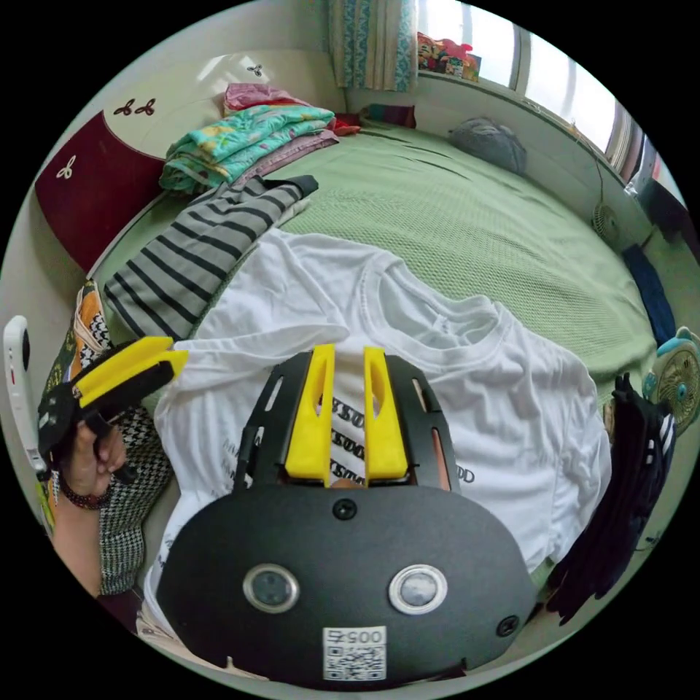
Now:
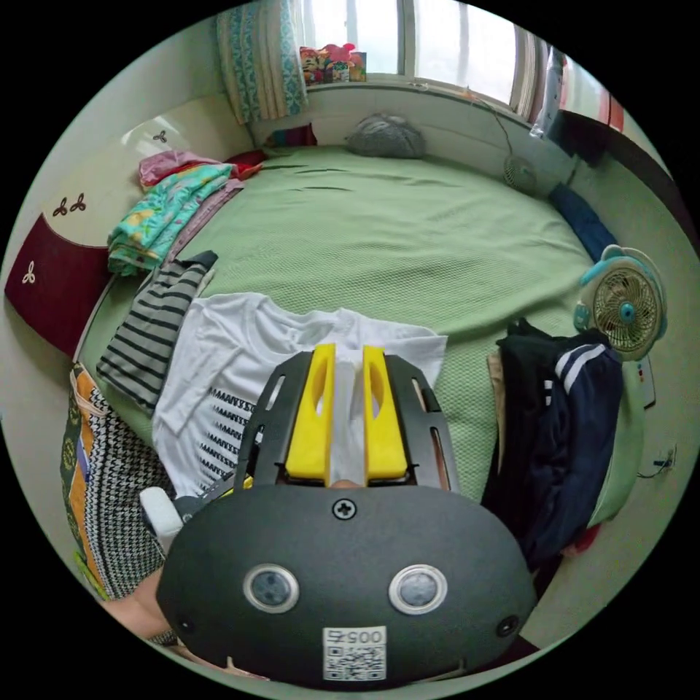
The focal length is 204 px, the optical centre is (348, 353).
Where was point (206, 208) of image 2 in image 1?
[296, 146]
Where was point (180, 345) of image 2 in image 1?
[237, 284]
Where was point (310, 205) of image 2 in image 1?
[429, 176]
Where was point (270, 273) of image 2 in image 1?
[396, 227]
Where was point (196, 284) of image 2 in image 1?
[283, 207]
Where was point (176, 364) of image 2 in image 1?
[222, 309]
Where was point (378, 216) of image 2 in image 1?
[506, 214]
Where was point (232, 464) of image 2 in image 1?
hidden
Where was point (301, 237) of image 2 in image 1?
[429, 202]
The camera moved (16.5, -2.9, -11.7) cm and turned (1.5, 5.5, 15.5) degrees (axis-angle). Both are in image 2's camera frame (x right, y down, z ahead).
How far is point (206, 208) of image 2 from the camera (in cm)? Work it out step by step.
In image 1: (296, 146)
Lens distortion: too large to triangulate
Depth ~ 56.5 cm
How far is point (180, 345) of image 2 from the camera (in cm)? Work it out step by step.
In image 1: (237, 284)
Lens distortion: too large to triangulate
Depth ~ 35.2 cm
